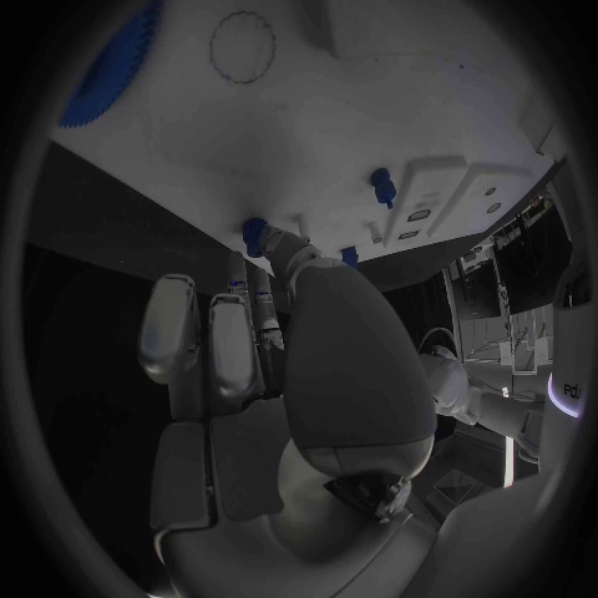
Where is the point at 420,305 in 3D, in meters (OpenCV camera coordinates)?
(1.009, 0.047, 1.137)

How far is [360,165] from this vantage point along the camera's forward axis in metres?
0.088

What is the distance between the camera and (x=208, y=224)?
117 mm

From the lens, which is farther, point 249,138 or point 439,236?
point 439,236

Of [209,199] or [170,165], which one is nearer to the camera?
[170,165]

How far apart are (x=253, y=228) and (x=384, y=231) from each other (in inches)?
5.52

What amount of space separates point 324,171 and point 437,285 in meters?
1.554

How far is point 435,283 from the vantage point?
3.672ft

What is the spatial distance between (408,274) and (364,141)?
0.430 meters

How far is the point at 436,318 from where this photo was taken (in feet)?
3.525

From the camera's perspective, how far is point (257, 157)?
7.6cm

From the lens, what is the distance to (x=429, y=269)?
1.254 ft

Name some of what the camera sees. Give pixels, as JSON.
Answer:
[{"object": "blue toothed wheel", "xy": [106, 76]}]

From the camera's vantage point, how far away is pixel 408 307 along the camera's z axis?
115.9 centimetres

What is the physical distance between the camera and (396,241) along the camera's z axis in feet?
0.575

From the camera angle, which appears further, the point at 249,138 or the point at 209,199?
the point at 209,199

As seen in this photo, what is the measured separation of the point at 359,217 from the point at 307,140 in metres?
0.089

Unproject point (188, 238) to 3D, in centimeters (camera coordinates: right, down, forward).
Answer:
(-9.6, -4.3, 12.9)
